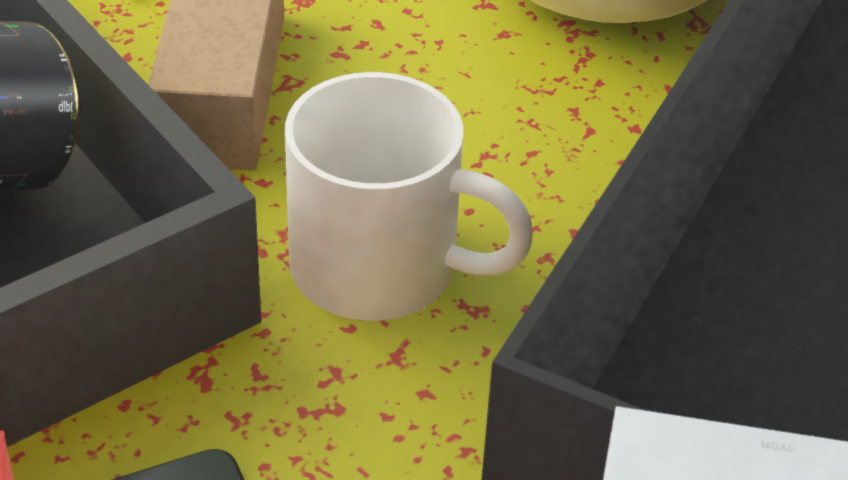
Between the mug at 387,224 and the point at 818,131, the one that comes first in depth is the mug at 387,224.
The camera is separated from the box at 220,72 by 31.8 inches.
The distance from the camera to the point at 183,164 is 28.5 inches.
